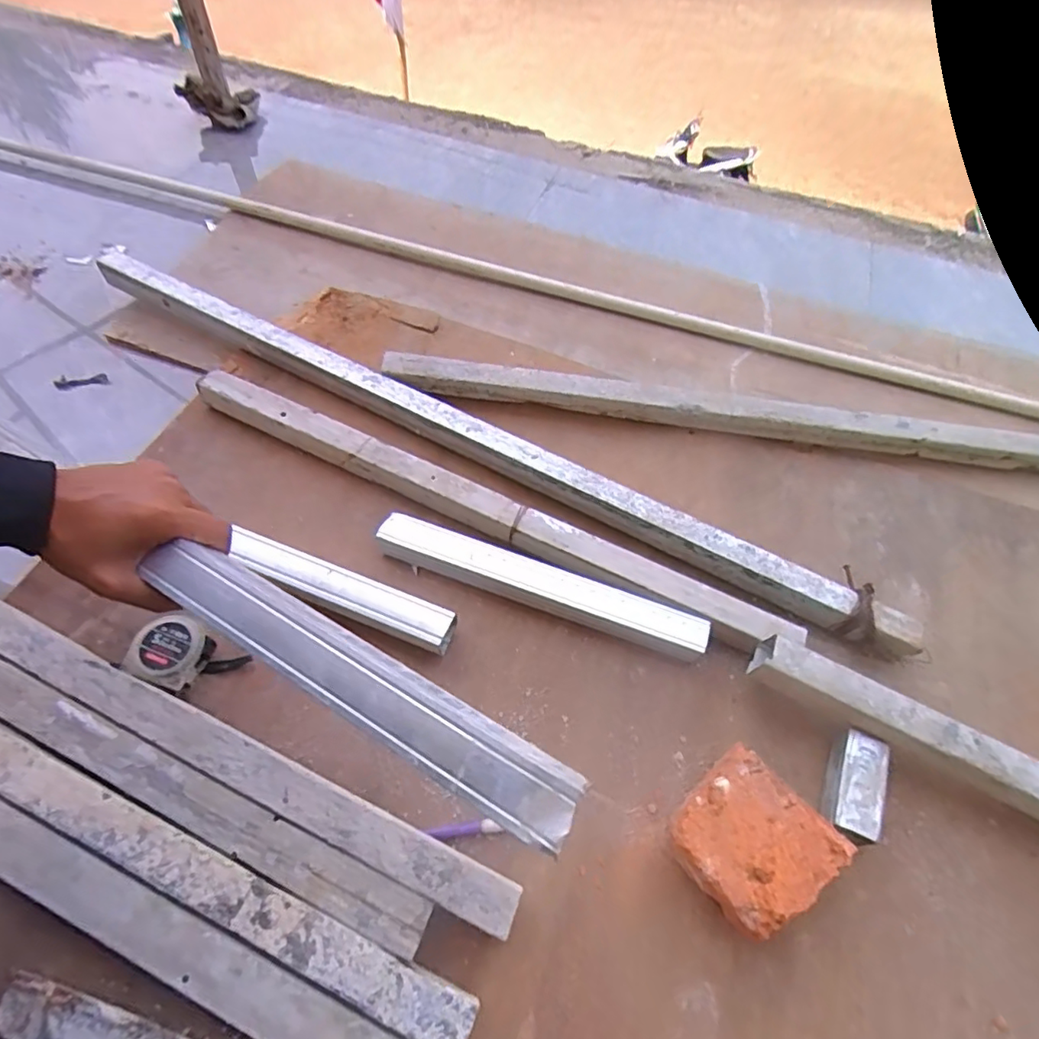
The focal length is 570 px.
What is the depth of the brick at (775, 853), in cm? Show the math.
Endpoints: (692, 790), (815, 903)
Actual size: about 13.8 cm
Apparent size = sqrt((815 - 692)^2 + (903 - 790)^2) = 167 px
Distance = focal length * actual size / apparent size = 570 * 13.8 / 167 = 47.1 cm
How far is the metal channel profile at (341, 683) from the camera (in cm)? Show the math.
Endpoints: (147, 555), (571, 821)
Actual size: about 28.9 cm
Apparent size = sqrt((571 - 147)^2 + (821 - 555)^2) = 501 px
Distance = focal length * actual size / apparent size = 570 * 28.9 / 501 = 32.9 cm
